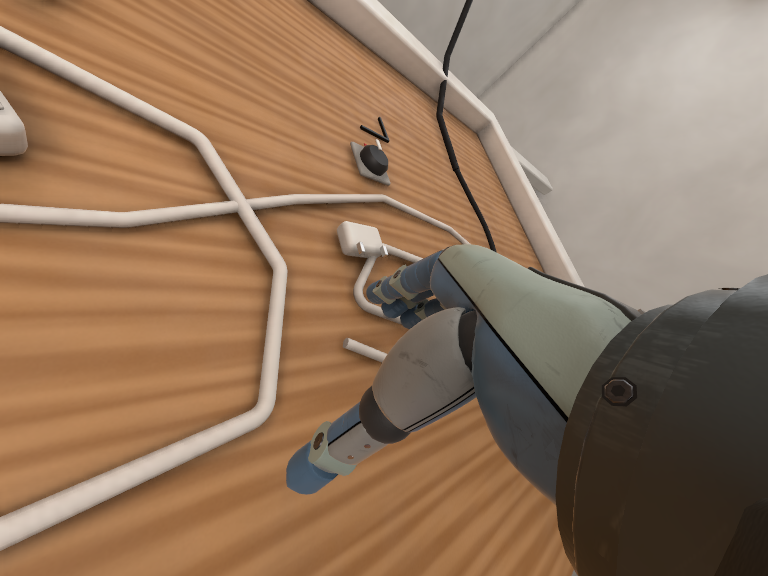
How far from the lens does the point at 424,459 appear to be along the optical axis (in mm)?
278

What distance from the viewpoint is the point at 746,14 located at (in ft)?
4.350

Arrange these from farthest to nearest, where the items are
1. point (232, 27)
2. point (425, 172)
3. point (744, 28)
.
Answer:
1. point (744, 28)
2. point (425, 172)
3. point (232, 27)

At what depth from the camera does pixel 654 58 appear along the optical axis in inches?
60.63

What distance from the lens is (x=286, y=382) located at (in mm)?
222

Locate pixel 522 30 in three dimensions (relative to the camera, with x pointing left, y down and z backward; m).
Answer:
(-0.865, -1.608, -1.851)

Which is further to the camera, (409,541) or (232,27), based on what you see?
(232,27)

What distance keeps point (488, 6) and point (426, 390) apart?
7.658ft

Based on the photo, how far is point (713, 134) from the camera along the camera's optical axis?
54.76 inches

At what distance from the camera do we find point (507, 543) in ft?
0.999

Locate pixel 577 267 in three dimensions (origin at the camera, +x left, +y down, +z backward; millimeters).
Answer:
(-1155, -122, -1769)

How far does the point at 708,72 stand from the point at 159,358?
7.651 ft

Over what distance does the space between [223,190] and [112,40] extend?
14.7 cm

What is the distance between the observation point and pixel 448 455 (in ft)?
0.987

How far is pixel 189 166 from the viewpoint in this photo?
0.796ft

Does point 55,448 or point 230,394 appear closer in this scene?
point 55,448

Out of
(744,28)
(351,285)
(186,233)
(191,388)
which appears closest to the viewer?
(191,388)

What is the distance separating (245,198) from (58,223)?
0.123m

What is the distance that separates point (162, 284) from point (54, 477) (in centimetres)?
10.7

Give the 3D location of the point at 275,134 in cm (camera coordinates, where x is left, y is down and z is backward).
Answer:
(12.0, -17.0, -32.7)

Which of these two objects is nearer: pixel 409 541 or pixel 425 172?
pixel 409 541

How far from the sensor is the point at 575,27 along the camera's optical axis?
179.3 cm

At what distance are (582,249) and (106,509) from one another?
210.0cm
